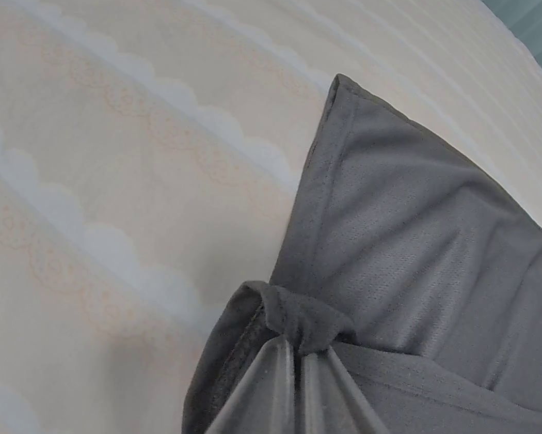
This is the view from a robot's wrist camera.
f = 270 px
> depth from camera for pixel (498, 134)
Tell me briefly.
24.7 centimeters.
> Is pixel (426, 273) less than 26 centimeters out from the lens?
Yep.
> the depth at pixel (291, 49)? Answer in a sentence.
I'd say 16.5 centimeters.
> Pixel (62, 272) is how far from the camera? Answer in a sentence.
Its depth is about 8.9 centimeters.
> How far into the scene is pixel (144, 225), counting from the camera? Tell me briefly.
Looks like 10.5 centimeters.
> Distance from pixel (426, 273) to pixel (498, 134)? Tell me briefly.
Close to 25.6 centimeters.
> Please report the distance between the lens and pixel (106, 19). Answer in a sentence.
The depth is 12.6 centimeters.
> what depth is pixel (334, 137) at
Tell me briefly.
Somewhere near 14.5 centimeters.
